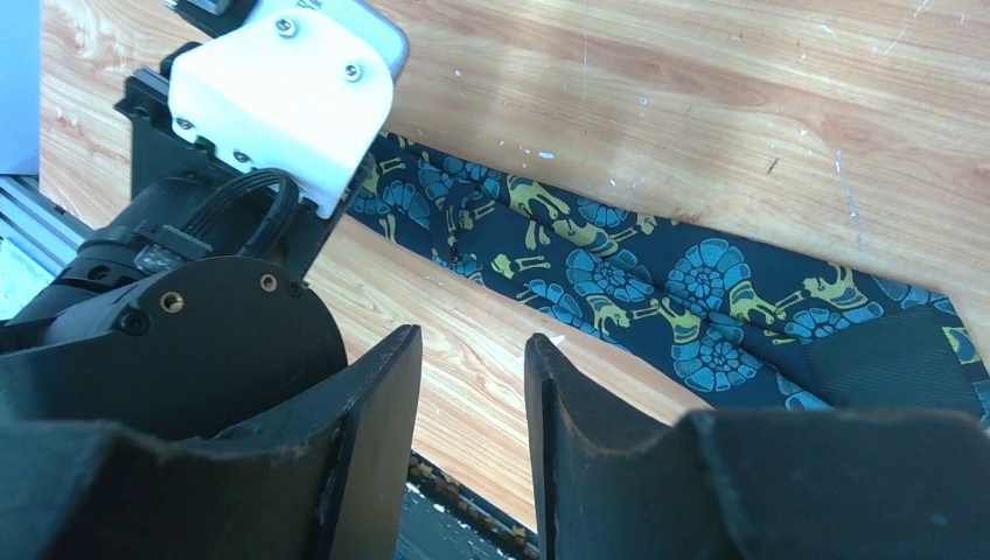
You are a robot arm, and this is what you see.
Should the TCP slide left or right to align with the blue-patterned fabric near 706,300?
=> right
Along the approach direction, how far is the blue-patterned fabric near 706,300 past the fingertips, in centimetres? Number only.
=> 6.0
